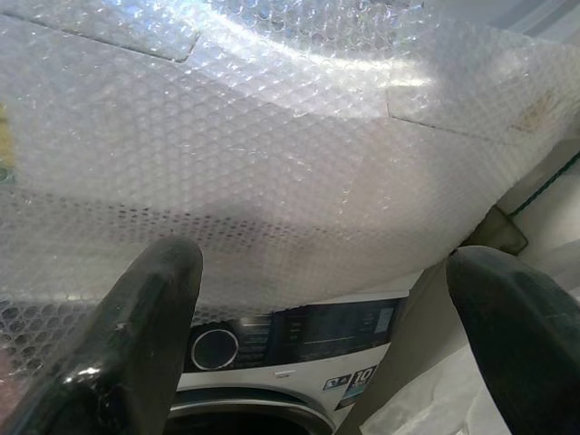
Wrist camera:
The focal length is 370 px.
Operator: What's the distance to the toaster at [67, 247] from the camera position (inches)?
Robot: This image doesn't seem to have a toaster in it.
Operator: Between the spot at [560, 407] and the spot at [326, 82], which is at greater depth?
Robot: the spot at [326, 82]
Operator: At what distance from the camera does the spot at [439, 206] appear (inches)?
Robot: 14 in
